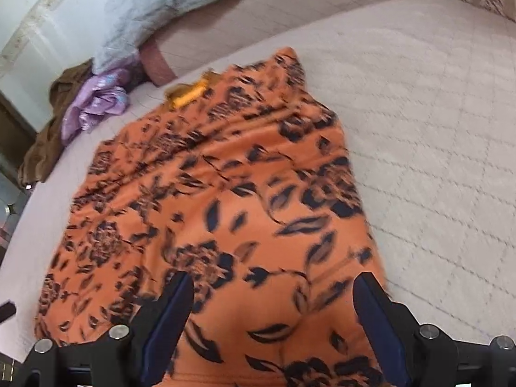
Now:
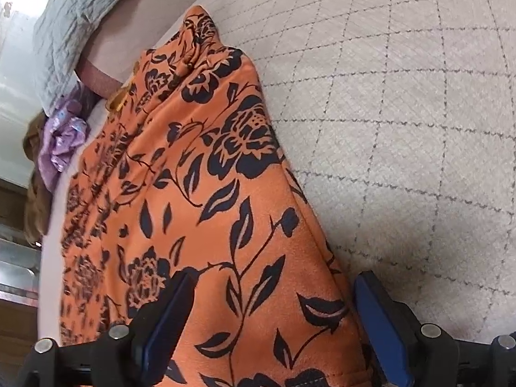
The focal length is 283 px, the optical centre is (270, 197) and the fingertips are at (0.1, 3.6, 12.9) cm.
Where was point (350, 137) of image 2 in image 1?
[410, 214]
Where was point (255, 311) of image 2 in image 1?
[317, 311]
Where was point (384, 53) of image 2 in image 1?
[444, 165]
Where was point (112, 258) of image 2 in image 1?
[159, 236]
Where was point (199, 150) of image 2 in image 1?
[293, 181]
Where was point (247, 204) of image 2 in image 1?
[331, 235]
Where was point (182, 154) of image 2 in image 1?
[272, 176]
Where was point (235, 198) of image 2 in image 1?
[321, 227]
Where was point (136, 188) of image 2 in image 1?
[201, 184]
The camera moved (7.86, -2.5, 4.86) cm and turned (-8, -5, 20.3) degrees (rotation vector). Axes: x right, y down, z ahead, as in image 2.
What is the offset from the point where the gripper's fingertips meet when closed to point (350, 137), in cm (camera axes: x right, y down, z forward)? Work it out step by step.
Match in image 1: (410, 214)
Lens distortion: too large to triangulate
Depth by eye ≈ 14.2 cm
Right of the camera ≈ 4.2 cm
Down from the camera ≈ -3.2 cm
Offset = (right, down, depth) − fingertips = (4.2, -3.2, 14.2) − (0.1, 3.6, 12.9) = (4.1, -6.8, 1.3) cm
Would closing now pinch that exact spot? no
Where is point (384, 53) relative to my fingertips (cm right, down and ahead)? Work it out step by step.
Match in image 1: (444, 165)
Lens distortion: too large to triangulate
Depth by eye ≈ 14.4 cm
Right of the camera ≈ 6.9 cm
Down from the camera ≈ -8.7 cm
Offset = (right, down, depth) − fingertips = (6.9, -8.7, 14.4) − (0.1, 3.6, 12.9) = (6.8, -12.3, 1.5) cm
Would closing now pinch that exact spot? no
